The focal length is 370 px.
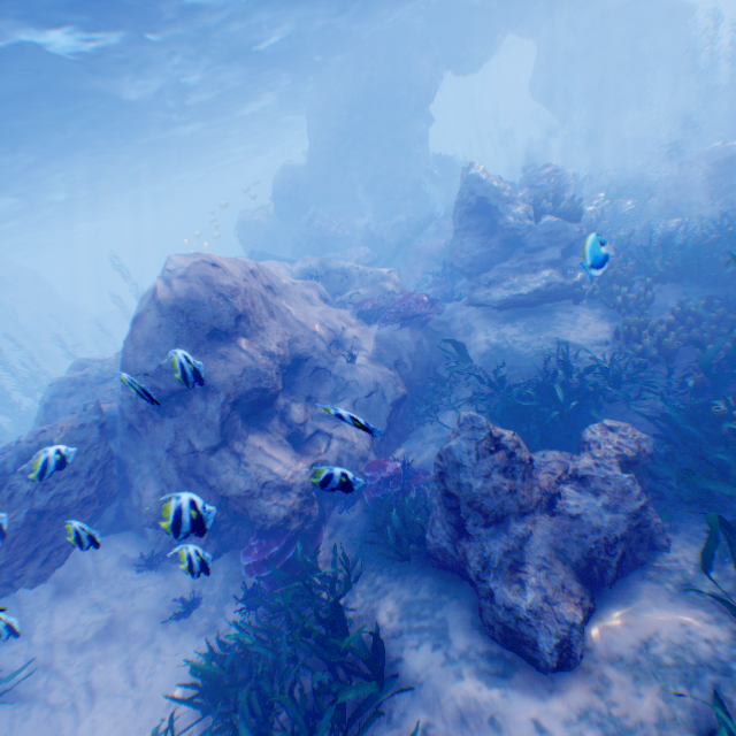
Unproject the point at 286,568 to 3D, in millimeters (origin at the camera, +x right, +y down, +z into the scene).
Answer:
(-1567, 3879, 7113)

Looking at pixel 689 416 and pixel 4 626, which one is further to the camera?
pixel 689 416

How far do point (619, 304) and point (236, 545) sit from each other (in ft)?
36.3

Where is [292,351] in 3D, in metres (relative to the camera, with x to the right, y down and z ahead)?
(-1.88, -0.42, 9.18)

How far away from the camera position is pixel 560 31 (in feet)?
86.7

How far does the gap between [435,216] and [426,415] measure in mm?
17861

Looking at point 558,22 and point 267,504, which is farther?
point 558,22

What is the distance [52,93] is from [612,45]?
32.4m

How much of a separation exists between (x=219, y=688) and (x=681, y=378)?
9.98 m

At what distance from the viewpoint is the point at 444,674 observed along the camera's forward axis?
4.49 metres

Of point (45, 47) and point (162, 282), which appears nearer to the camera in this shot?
point (162, 282)

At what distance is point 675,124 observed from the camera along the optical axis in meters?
24.5

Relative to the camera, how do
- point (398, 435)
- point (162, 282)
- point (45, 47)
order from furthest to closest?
point (45, 47), point (398, 435), point (162, 282)

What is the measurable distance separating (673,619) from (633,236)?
41.2 feet

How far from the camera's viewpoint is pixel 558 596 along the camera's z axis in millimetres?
4520

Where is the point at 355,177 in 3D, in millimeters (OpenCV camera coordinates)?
(-903, -14231, 27516)

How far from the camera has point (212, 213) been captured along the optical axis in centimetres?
2795

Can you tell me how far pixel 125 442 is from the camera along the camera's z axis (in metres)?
7.93

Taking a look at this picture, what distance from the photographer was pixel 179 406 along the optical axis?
7219 mm

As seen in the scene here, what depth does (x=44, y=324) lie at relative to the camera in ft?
119

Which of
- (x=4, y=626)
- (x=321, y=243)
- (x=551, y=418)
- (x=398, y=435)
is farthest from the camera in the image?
(x=321, y=243)

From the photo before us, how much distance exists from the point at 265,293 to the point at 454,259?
24.8 ft

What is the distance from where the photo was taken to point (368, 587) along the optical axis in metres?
6.20
